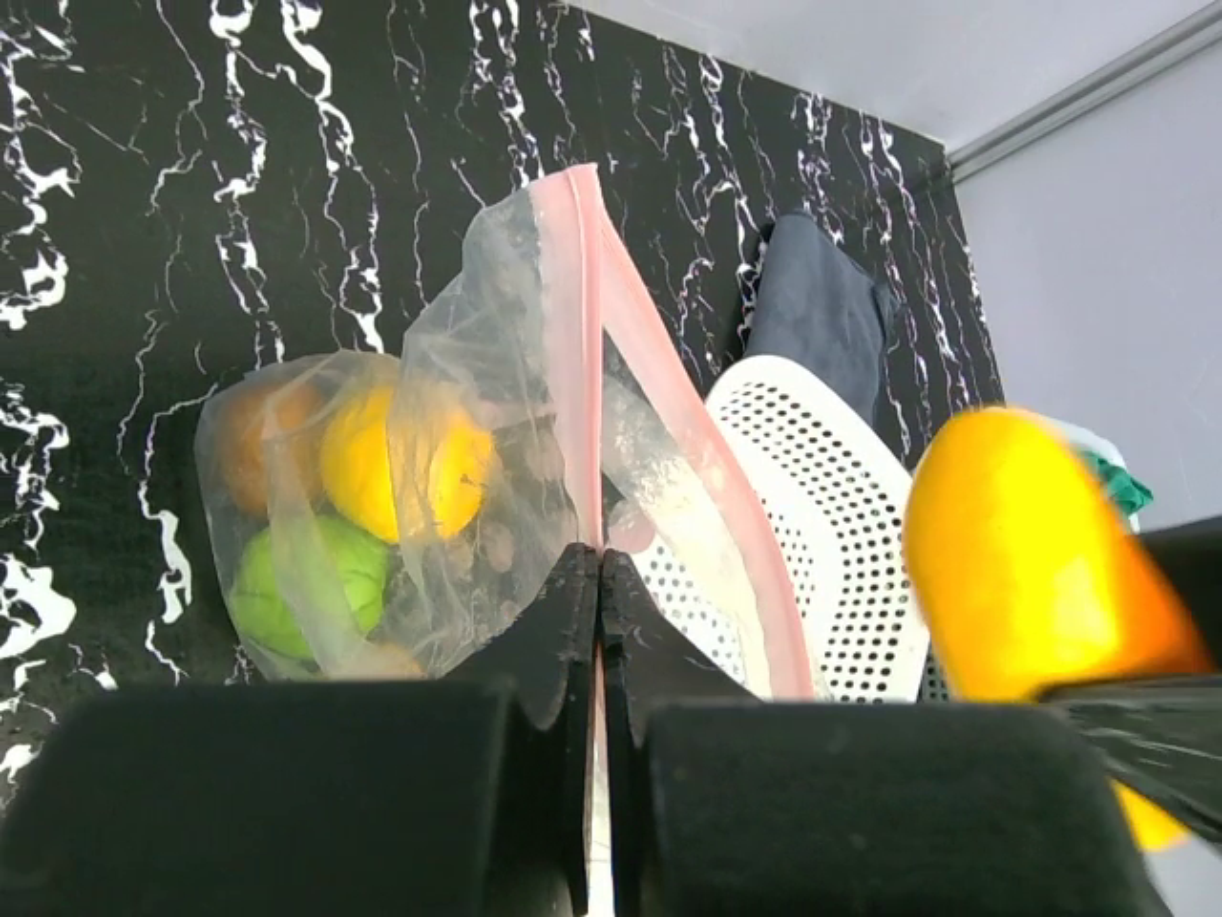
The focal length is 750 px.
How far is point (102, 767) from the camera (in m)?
0.03
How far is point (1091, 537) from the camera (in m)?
0.18
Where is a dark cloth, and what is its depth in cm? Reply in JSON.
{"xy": [825, 316], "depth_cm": 63.7}
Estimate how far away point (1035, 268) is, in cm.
84.6
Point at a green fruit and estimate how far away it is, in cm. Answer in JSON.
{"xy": [264, 616], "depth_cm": 33.1}
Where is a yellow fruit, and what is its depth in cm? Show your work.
Position in the image: (1041, 597)
Opposite edges: (966, 414), (1084, 681)
Size in the image = √((1084 - 966)² + (681 - 414)²) = 292 px
True size ≈ 7.3 cm
Depth = focal length · true size / size in the image = 750 · 7.3 / 292 = 18.8 cm
